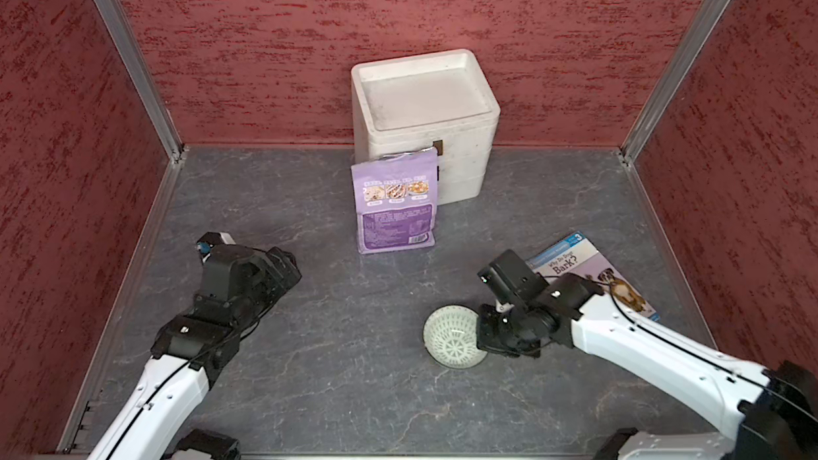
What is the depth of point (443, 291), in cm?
98.2
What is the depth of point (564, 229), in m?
1.082
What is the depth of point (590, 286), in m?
0.591
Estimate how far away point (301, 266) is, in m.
1.010
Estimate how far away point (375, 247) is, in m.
1.016
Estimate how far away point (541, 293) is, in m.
0.609
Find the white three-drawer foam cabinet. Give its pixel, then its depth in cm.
(449, 103), 98.9 cm
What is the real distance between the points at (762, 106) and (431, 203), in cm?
61.5
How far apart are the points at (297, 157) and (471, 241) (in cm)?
48.2
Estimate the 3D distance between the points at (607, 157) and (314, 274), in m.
0.800
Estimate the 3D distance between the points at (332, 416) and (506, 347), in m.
0.326
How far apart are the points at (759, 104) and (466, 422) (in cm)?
76.8
